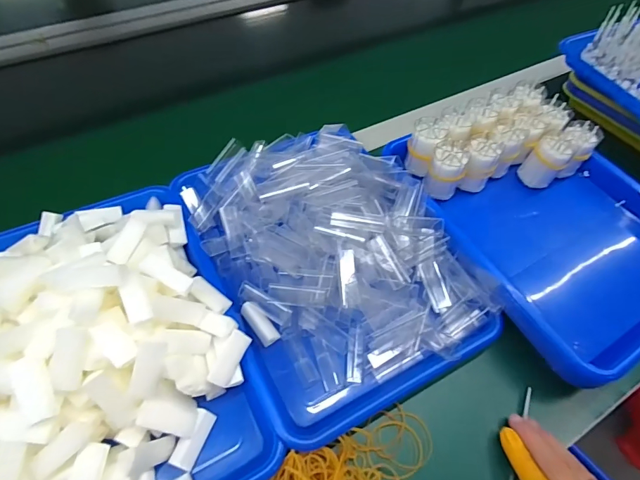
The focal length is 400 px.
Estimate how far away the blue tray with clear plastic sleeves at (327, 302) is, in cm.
42.2
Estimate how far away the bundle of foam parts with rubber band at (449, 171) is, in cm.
45.5
